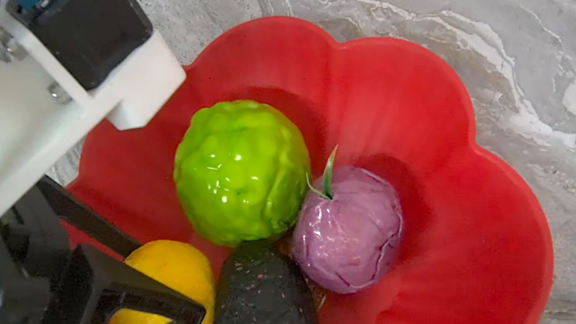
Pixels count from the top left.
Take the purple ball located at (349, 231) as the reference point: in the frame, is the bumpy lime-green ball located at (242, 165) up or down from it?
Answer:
up
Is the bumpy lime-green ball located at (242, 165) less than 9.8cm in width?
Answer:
yes
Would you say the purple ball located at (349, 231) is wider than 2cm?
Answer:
yes
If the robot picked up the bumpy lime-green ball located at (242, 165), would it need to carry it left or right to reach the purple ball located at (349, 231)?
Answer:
right
